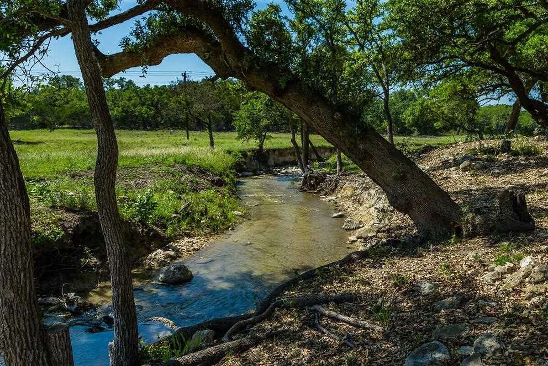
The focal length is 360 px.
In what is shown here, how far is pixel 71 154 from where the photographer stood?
72.2ft

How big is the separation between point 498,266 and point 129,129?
80.6 m

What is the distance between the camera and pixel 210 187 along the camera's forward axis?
19734 mm

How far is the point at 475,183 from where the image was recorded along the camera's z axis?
12.6m

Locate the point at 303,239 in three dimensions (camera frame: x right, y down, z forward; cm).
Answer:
(104, 201, 1268)

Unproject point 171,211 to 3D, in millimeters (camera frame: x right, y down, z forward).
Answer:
(-3879, 1080, 13586)

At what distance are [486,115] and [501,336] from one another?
70.6 meters

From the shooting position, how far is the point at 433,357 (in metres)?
3.67

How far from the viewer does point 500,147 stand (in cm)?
1552

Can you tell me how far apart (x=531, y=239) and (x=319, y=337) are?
410cm

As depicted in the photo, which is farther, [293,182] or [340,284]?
[293,182]

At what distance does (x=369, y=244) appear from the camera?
1090 cm

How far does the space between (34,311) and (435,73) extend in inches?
585

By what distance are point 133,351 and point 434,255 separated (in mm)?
5373

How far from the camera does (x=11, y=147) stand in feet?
12.5

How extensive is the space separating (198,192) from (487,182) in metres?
12.2

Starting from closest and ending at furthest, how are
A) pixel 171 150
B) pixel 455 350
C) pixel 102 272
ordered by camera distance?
pixel 455 350 → pixel 102 272 → pixel 171 150

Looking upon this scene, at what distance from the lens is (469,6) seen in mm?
10312

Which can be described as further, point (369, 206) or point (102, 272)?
point (369, 206)

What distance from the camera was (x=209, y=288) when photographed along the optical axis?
29.6ft

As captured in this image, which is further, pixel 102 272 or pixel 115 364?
pixel 102 272

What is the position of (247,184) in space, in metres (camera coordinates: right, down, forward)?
(-2.00, 0.12, 26.91)

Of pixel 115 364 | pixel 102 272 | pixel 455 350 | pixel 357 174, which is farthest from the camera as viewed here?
pixel 357 174
